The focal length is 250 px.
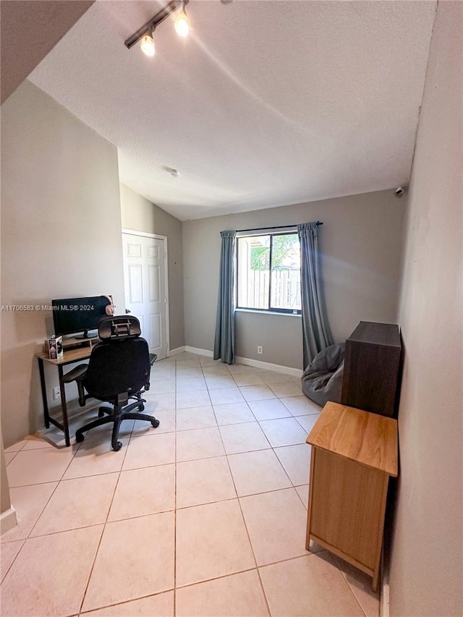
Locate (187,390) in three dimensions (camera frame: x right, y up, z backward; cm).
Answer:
(-56, -106, -315)

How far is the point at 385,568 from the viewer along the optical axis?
1163 millimetres

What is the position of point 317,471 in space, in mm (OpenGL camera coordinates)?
(423, -796, -1200)

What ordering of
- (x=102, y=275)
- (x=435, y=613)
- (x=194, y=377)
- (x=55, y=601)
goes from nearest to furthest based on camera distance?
(x=435, y=613)
(x=55, y=601)
(x=102, y=275)
(x=194, y=377)

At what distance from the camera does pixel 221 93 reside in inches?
66.2

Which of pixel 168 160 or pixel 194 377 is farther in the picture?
pixel 194 377

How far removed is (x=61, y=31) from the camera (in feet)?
3.21

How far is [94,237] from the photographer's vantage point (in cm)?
268

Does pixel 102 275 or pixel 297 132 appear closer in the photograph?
pixel 297 132

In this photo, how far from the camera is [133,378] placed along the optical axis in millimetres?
2117

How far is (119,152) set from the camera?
2779 millimetres

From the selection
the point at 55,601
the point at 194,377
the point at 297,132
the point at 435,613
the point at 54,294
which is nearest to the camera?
the point at 435,613

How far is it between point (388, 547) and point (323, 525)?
13.3 inches

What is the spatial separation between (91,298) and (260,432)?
2160 mm

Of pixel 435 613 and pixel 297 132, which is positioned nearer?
pixel 435 613

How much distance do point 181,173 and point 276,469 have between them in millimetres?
3131

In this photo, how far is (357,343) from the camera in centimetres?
144

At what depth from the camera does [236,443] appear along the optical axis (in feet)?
7.04

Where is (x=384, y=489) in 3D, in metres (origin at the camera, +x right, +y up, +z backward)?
(0.66, -0.77, -1.05)

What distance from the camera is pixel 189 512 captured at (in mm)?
1507

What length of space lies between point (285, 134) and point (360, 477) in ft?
7.62

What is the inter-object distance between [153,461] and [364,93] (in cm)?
293

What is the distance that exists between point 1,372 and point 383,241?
13.0 feet
